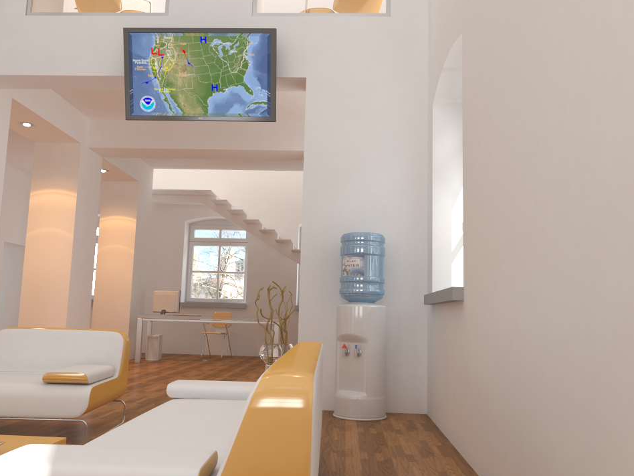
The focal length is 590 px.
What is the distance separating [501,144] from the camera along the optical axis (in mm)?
2753

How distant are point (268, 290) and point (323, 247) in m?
0.63

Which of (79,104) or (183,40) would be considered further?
(79,104)

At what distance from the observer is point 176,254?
1186 cm

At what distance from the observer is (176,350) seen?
38.0 ft

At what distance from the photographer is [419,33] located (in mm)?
5508

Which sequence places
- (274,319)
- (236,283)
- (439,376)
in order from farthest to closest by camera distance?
1. (236,283)
2. (274,319)
3. (439,376)

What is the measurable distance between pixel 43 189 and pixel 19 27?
264 centimetres

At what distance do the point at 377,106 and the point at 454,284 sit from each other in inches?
70.1

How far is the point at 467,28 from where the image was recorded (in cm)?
364

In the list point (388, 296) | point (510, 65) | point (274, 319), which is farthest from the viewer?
point (274, 319)

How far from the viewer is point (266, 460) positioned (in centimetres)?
138

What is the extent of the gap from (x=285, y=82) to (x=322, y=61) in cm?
40

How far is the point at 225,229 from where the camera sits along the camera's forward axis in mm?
12207

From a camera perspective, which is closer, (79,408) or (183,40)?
(79,408)

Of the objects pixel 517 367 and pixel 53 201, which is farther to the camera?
pixel 53 201

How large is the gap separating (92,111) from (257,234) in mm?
4130

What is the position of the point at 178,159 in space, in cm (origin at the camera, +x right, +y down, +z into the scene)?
(-238, -134, 1016)

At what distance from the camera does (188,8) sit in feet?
18.5

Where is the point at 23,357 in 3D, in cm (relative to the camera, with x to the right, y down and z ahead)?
(-201, 82, 408)

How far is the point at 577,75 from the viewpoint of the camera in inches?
72.9

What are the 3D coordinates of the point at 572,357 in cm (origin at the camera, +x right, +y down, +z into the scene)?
(80, 37, 184)

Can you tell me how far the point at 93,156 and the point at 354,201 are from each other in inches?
182
